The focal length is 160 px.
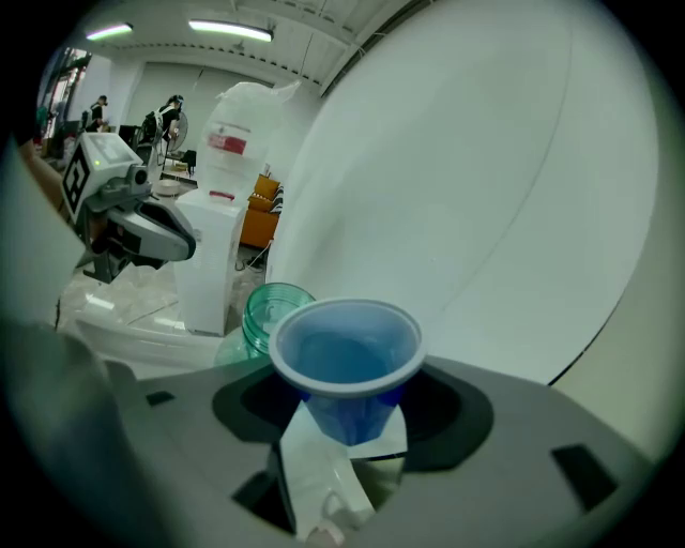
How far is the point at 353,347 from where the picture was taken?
0.102 meters

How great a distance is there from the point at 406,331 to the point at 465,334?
6.3cm

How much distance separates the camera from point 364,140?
1.075ft

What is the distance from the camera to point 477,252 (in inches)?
4.26

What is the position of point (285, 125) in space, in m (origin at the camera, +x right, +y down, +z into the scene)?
(-1.249, -3.021, 2.548)

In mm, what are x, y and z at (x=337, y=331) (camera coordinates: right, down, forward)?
(-5, 39, 102)

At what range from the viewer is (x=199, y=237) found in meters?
0.545

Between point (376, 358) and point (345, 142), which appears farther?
point (345, 142)

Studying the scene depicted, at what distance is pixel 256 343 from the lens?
0.108 metres

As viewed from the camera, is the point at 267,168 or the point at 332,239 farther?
the point at 267,168

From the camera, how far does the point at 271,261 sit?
126.7 cm

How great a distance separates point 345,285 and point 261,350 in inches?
6.77

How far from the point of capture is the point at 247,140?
45.3cm

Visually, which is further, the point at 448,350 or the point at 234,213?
the point at 234,213

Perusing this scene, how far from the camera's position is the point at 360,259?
9.62 inches

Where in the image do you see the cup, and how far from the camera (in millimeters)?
(345,354), 103 millimeters

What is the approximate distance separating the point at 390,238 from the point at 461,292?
0.111 m

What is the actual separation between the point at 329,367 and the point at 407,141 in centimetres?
30.4
